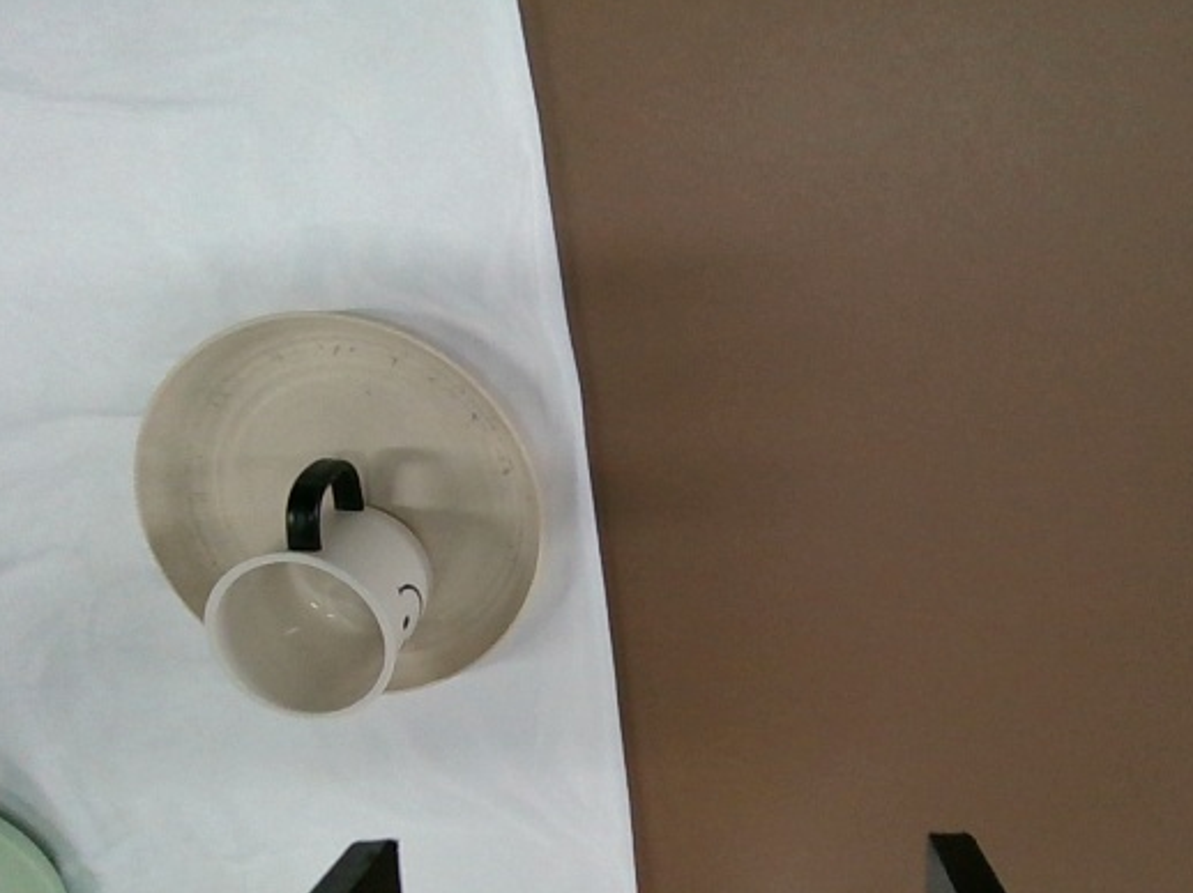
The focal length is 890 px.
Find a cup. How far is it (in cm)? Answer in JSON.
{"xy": [312, 617], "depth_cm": 53.6}
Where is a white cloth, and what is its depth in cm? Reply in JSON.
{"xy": [219, 150], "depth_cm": 45.1}
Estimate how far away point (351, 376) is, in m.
0.486
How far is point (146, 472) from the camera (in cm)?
49.7
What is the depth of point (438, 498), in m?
0.510
